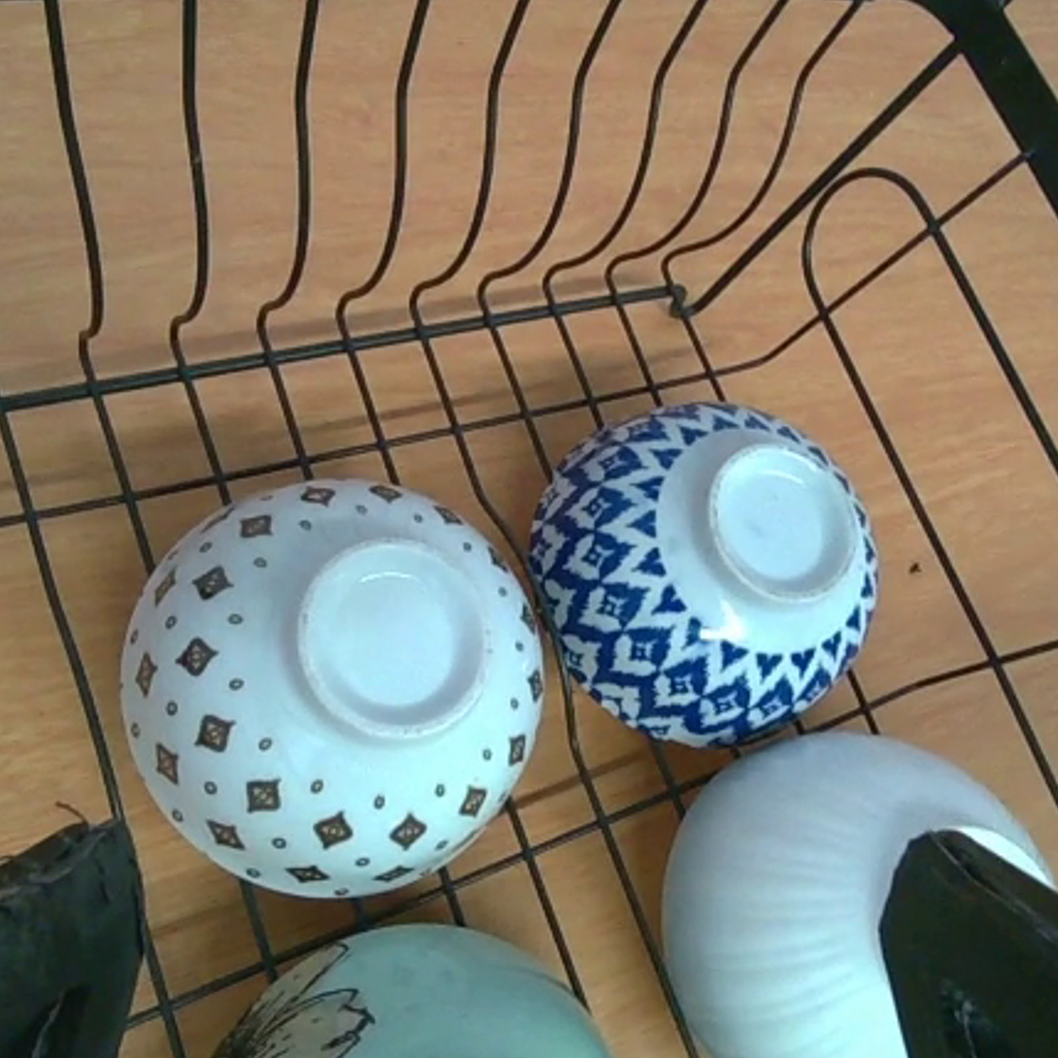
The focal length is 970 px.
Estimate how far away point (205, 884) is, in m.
0.269
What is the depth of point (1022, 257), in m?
0.488
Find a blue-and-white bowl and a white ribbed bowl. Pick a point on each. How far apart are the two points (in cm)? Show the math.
Blue-and-white bowl: pixel (701, 553), depth ≈ 27.5 cm
White ribbed bowl: pixel (790, 844), depth ≈ 25.9 cm
Offset across the image ≈ 8.1 cm
Depth offset = 27.5 − 25.9 = 1.6 cm
Straight-line distance = √(offset across the image² + depth offset²) = √(8.1² + 1.6²) = 8.3 cm
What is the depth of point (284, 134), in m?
0.360
